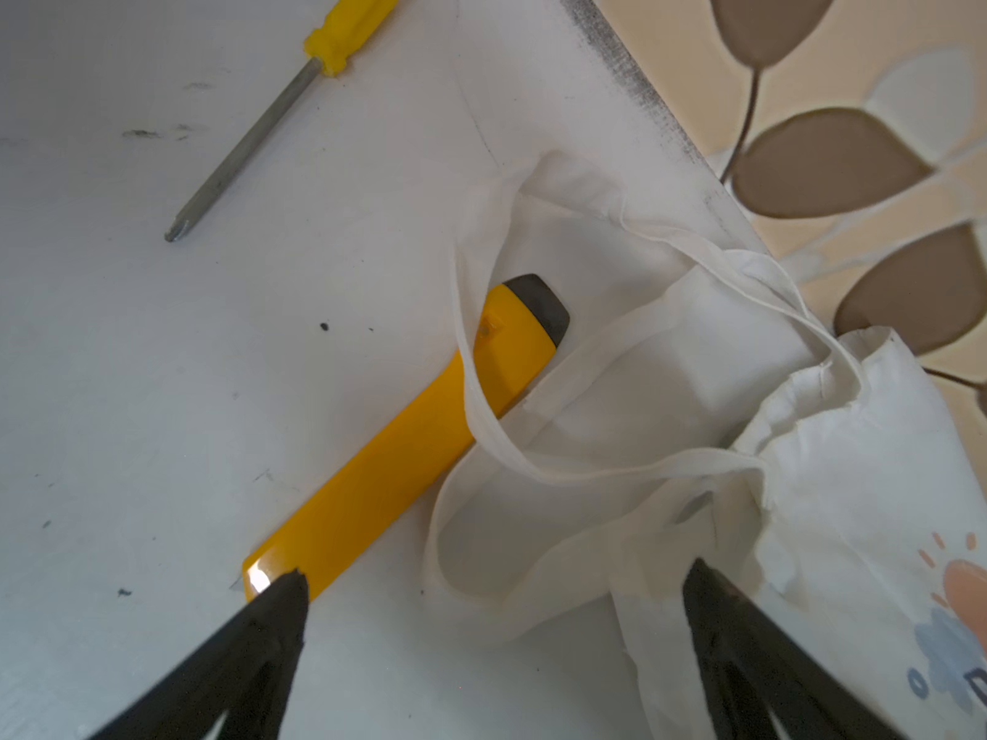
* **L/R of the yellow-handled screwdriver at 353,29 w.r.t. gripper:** left
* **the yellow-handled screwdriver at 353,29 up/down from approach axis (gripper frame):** up by 13.2 centimetres
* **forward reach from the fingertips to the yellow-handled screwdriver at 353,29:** 17.5 centimetres
